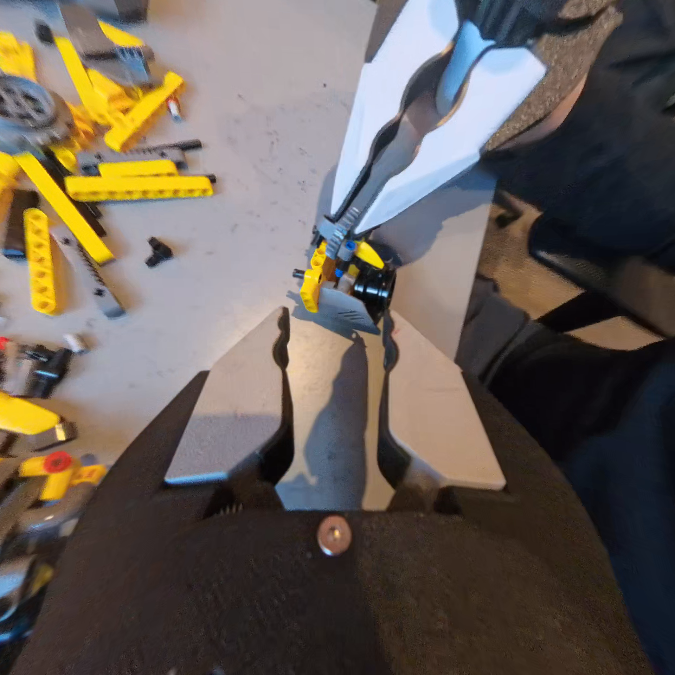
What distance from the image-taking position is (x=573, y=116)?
208 millimetres

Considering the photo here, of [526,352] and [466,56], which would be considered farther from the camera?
[526,352]

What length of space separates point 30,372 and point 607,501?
0.325 meters

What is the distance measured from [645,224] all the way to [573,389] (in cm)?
18.5

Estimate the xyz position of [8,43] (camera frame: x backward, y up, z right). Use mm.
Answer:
(-162, 168, -188)

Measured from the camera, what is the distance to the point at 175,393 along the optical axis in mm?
150

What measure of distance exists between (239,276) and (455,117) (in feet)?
0.444

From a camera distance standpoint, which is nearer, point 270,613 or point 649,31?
point 270,613

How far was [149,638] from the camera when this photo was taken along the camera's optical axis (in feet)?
0.129

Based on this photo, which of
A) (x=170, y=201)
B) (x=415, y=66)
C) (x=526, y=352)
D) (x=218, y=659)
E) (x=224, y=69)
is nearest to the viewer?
(x=218, y=659)

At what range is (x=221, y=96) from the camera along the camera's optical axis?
20.1 centimetres

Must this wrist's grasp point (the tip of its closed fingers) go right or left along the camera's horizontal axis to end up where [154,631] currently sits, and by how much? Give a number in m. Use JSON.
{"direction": "left", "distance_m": 0.025}

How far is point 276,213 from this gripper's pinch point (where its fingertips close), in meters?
0.089

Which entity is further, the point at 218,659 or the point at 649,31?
the point at 649,31

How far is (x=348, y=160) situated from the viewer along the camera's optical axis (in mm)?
130

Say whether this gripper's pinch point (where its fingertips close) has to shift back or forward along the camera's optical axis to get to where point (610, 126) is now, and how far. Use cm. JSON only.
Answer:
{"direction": "forward", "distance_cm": 6.4}

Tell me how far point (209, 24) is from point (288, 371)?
0.879 feet

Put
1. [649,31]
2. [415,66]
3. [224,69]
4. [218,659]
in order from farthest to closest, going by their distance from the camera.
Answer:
[649,31] → [224,69] → [415,66] → [218,659]

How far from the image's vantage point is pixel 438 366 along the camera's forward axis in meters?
0.094

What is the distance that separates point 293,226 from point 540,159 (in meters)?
0.217

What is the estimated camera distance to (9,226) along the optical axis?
141 millimetres

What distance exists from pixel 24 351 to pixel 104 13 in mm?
230

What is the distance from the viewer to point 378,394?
182 millimetres

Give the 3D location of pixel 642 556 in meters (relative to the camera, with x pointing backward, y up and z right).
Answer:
(-0.159, -0.122, 0.171)

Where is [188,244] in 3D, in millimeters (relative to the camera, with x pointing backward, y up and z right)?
(-171, 56, -90)

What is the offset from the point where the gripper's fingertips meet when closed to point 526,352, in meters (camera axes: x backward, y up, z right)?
(-0.163, -0.032, 0.211)

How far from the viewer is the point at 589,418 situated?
0.686 ft
